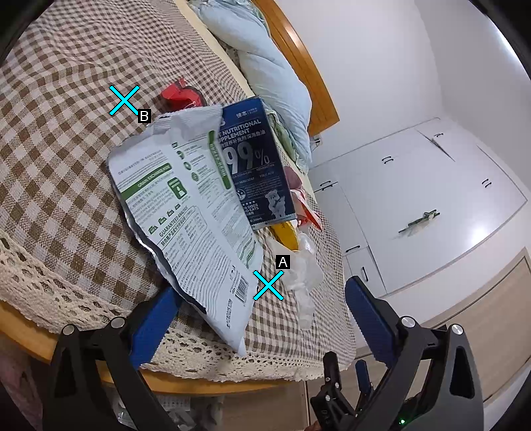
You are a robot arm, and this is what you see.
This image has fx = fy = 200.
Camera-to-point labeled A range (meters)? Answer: Roughly 0.216 m.
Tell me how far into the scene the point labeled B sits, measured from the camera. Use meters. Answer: It's roughly 0.114 m from the lens.
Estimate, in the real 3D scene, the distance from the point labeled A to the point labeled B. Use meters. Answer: Around 0.229 m.
